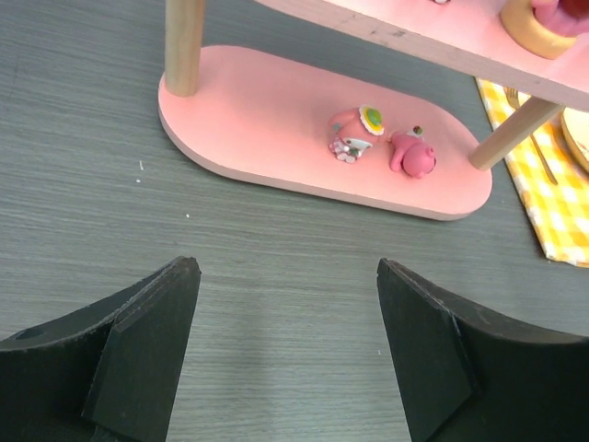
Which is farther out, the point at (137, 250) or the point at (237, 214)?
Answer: the point at (237, 214)
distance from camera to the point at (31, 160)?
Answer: 30.4 cm
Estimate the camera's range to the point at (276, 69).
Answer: 41.2 cm
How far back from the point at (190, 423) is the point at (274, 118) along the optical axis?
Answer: 12.4 cm
